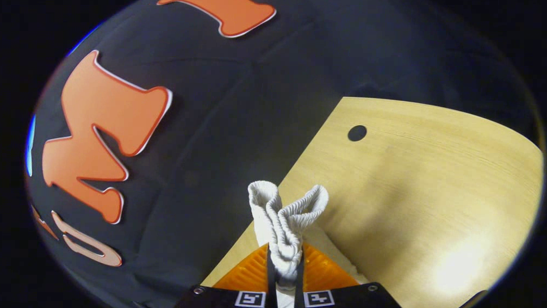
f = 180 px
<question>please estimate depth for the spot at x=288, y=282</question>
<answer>Looks like 8.2 centimetres.</answer>
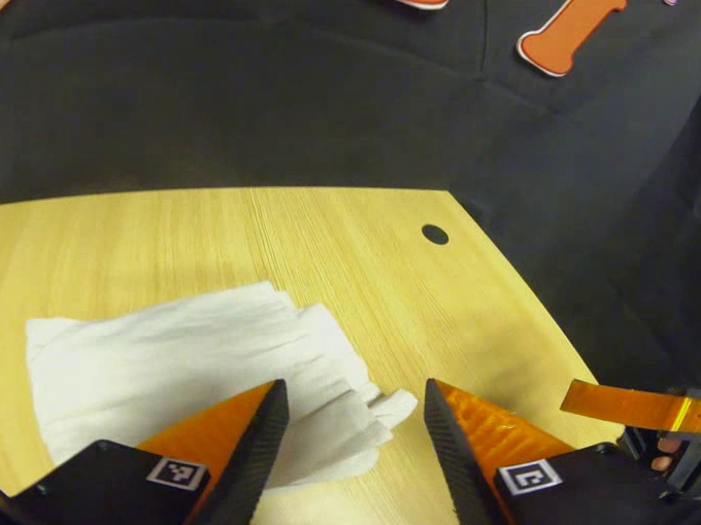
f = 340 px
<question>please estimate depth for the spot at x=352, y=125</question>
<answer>Looks like 40.8 centimetres.</answer>
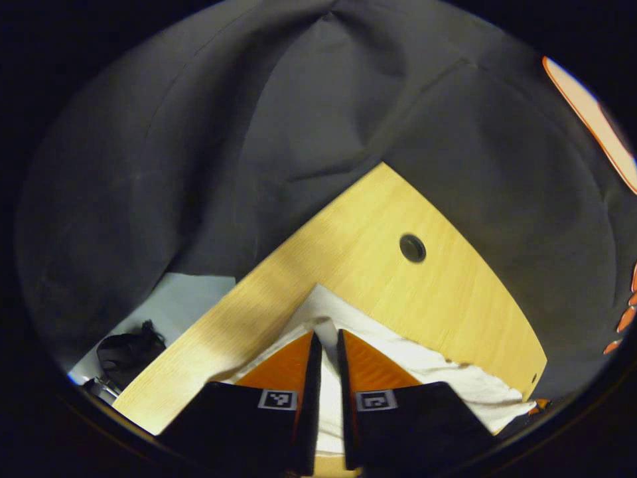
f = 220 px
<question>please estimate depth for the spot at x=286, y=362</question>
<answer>Looks like 9.1 centimetres.</answer>
